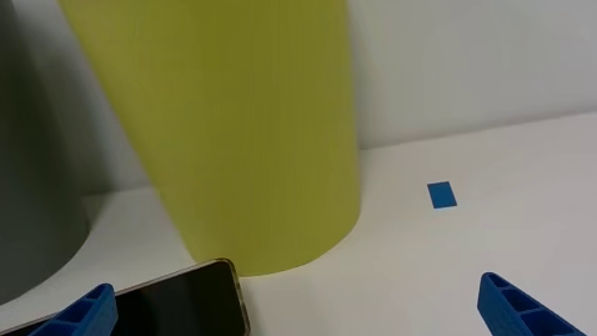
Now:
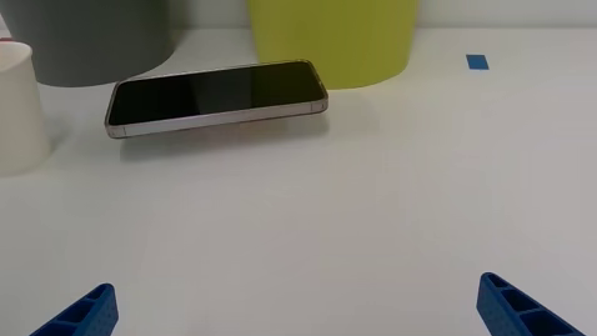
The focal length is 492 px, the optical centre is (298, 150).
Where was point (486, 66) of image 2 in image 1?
[453, 201]
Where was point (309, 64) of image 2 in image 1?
[230, 266]
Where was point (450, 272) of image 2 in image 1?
out of view
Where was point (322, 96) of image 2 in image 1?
[244, 332]
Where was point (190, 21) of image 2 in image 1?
[108, 182]
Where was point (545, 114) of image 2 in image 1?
[537, 275]
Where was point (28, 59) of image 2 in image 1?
out of view
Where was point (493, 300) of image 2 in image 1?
on the gripper
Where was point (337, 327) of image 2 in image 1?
out of view
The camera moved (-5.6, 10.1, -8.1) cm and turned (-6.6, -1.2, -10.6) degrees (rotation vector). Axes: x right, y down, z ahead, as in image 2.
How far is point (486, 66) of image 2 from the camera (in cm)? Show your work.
Same point in image 1: (453, 201)
Lens distortion: small
With the camera's turn undone = (453, 201) rotated by (6.6, 1.2, 10.6) degrees = (456, 173)
Shift in y = 173 − 66 = 107 px
Pixels from centre = 173 − 150 = 23 px
Depth = (focal length × move down − pixels from centre × move ahead) / shift = (492 × 10.1 − 23 × (-8.1)) / 107 = (4969.2 − (-186.3)) / 107 = 5155.5 / 107 = 48.2 cm
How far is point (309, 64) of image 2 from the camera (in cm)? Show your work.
Same point in image 1: (230, 266)
Lens distortion: small
With the camera's turn undone = (230, 266) rotated by (6.6, 1.2, 10.6) degrees = (227, 194)
Shift in y = 194 − 64 = 130 px
Pixels from centre = 194 − 150 = 44 px
Depth = (focal length × move down − pixels from centre × move ahead) / shift = (492 × 10.1 − 44 × (-8.1)) / 130 = (4969.2 − (-356.4)) / 130 = 5325.6 / 130 = 41.0 cm
